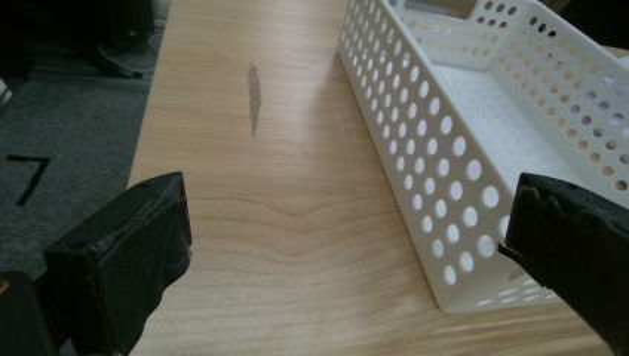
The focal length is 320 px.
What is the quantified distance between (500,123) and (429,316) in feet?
0.74

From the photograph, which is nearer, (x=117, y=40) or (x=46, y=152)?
(x=46, y=152)

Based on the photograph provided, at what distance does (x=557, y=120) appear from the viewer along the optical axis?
11.85 inches

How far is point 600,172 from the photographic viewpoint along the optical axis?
266 millimetres

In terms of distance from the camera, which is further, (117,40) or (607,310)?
(117,40)

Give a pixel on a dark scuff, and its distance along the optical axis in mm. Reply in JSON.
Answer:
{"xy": [254, 95], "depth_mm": 250}

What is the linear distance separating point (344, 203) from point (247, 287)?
7.9 centimetres

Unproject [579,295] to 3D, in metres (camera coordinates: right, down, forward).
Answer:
(0.057, 0.025, 0.068)

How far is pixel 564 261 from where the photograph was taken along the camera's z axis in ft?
0.23

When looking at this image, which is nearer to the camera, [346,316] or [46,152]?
[346,316]

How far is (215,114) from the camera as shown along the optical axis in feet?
0.74

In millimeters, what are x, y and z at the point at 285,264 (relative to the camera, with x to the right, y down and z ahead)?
(-14, 45, 165)

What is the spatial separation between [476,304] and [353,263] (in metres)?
0.06

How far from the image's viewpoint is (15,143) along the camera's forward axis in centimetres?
90.1

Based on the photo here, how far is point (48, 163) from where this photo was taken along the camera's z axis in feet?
2.90

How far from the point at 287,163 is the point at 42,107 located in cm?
117.3

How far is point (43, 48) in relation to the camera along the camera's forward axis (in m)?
1.14

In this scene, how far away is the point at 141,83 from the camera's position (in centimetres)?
119.0
